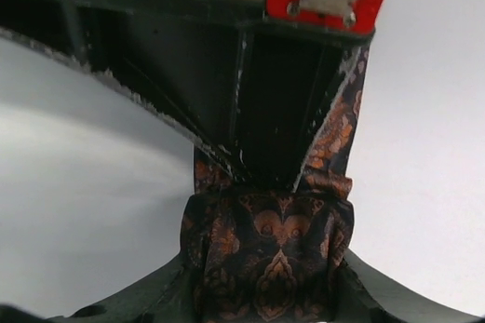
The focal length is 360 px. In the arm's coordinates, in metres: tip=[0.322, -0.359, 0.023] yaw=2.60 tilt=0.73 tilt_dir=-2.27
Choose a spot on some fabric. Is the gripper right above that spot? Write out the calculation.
Fabric: pixel (262, 251)
Spot straight below the gripper: (266, 242)
Error right in the image ≈ -0.005 m
Error up in the image ≈ 0.009 m, after correcting for the viewing angle (in raw pixels, the point is below the landing spot)
Image right, in the arm's axes = (cos(yaw), sin(yaw)) = (cos(2.60), sin(2.60)) = (-0.857, 0.516)
Image up, in the arm's axes = (-sin(yaw), cos(yaw)) = (-0.516, -0.857)
Move = error right × image right + error up × image up = -0.005 × (-0.857, 0.516) + 0.009 × (-0.516, -0.857) = (0.000, -0.010) m
Target = tip + move = (0.322, -0.359) + (0.000, -0.010) = (0.322, -0.369) m
Length of the move = √(0.000² + (-0.010)²) = 0.010 m
Lined up (within 0.02 m)? 0.010 < 0.02, so yes
